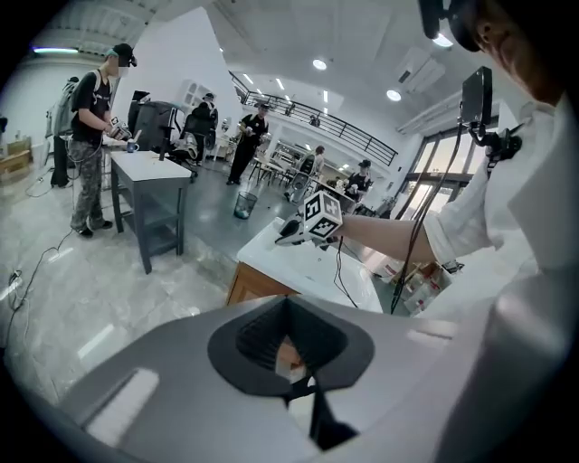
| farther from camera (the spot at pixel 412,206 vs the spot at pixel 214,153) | the spot at pixel 214,153 |
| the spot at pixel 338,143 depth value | 4.45 meters |
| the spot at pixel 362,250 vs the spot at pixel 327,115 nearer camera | the spot at pixel 362,250 |
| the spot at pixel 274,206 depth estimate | 2.36 meters |
